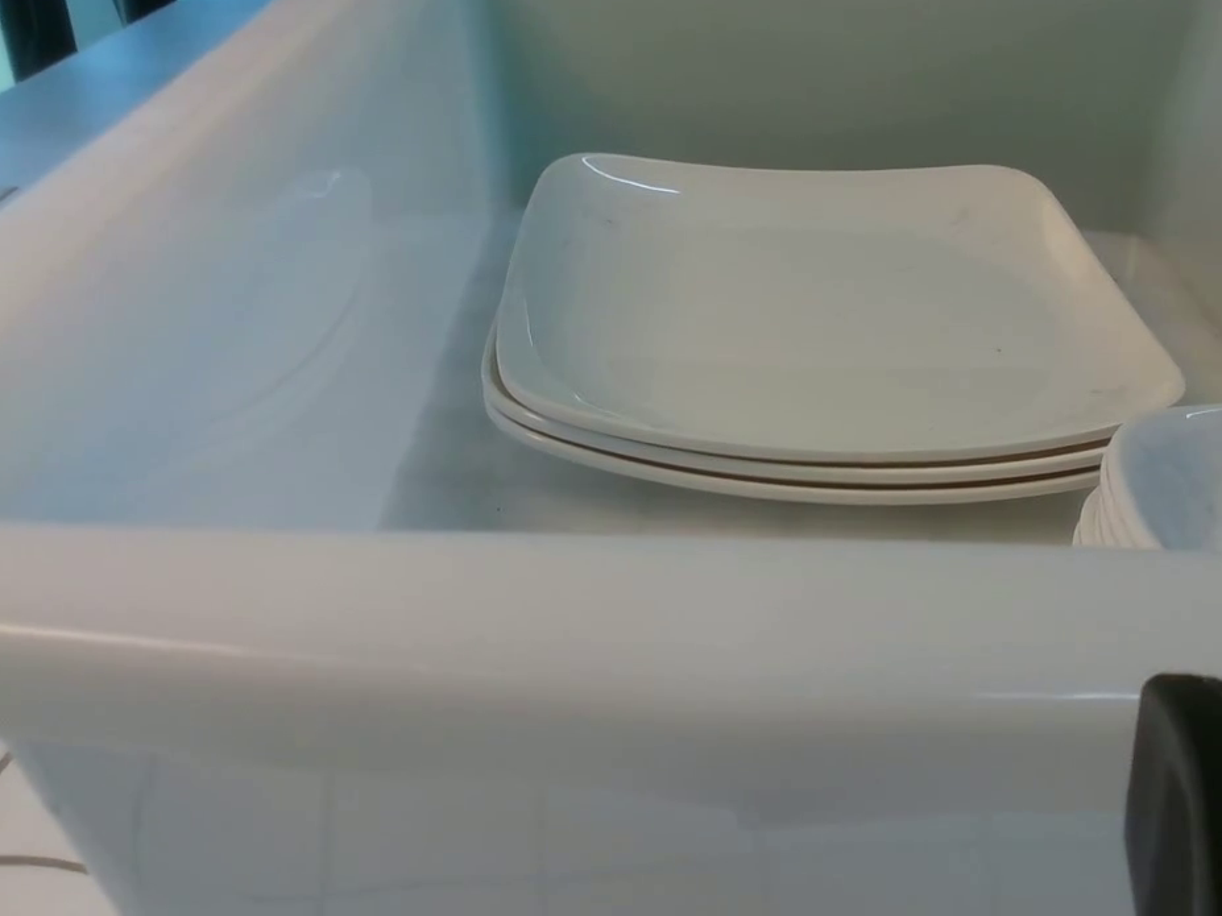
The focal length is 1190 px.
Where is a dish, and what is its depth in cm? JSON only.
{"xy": [841, 318], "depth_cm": 48.3}
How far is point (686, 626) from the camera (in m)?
0.139
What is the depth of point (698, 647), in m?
0.136
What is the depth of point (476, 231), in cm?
52.1
